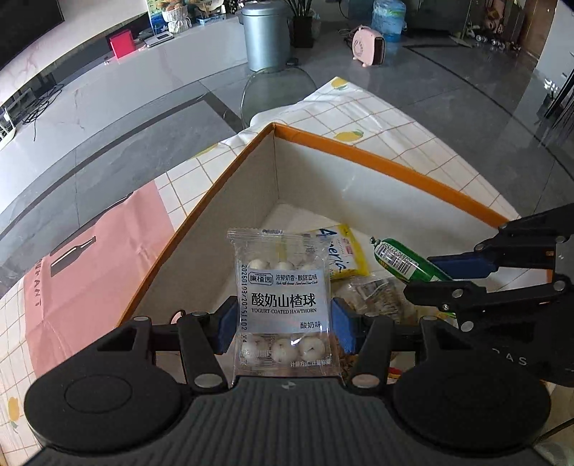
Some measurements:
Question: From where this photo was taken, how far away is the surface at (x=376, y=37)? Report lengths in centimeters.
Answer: 112.4 cm

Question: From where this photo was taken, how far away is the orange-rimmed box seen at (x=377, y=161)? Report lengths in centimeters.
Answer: 20.6 cm

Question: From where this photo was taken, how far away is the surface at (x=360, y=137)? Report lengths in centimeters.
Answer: 37.8 cm

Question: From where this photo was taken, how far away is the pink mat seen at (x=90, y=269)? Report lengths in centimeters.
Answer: 27.6 cm

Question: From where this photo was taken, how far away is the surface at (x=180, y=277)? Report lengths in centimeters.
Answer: 18.7 cm

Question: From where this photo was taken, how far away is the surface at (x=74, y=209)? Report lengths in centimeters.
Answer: 86.8 cm

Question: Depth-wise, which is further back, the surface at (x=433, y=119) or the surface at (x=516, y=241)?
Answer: The surface at (x=433, y=119)

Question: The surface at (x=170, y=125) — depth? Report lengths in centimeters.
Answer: 106.8 cm

